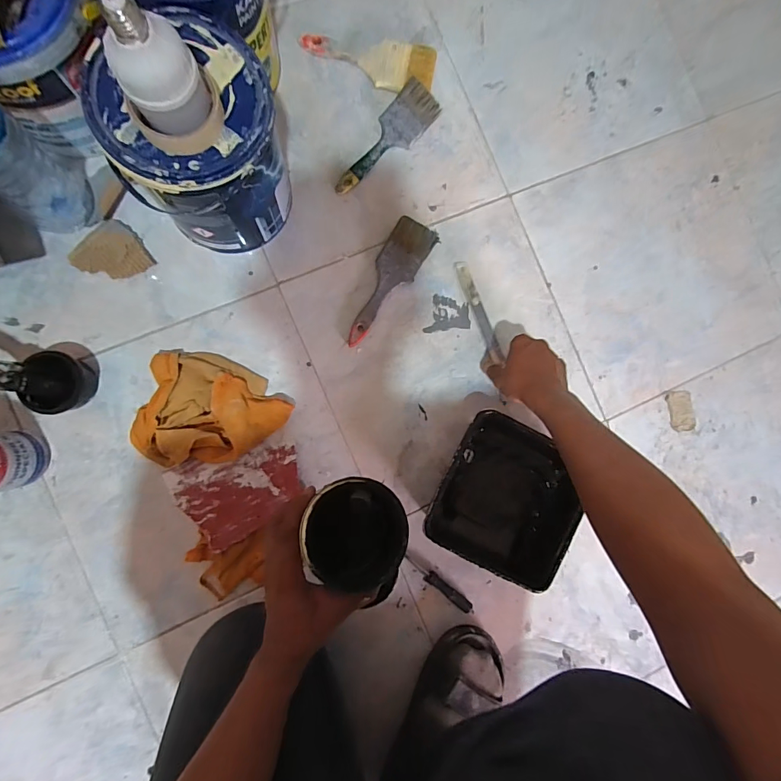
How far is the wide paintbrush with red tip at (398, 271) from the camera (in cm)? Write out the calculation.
Opposite edges: (424, 225), (347, 343)
Physical size across the view ≈ 21.2 cm
Size in pixels = √((424 − 347)² + (343 − 225)²) = 141 px
Focal length ≈ 410 px
Distance from the camera = focal length × physical size / size in pixels = 410 × 21.2 / 141 = 61.6 cm
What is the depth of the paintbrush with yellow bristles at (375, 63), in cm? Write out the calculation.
Opposite edges: (299, 44), (436, 61)
Physical size across the view ≈ 21.2 cm
Size in pixels = √((436 − 299)² + (61 − 44)²) = 138 px
Distance from the camera = focal length × physical size / size in pixels = 410 × 21.2 / 138 = 63.0 cm
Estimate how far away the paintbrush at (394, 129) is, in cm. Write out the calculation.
Opposite edges: (426, 87), (339, 194)
Physical size across the view ≈ 21.1 cm
Size in pixels = √((426 − 339)² + (194 − 87)²) = 138 px
Distance from the camera = focal length × physical size / size in pixels = 410 × 21.1 / 138 = 62.7 cm
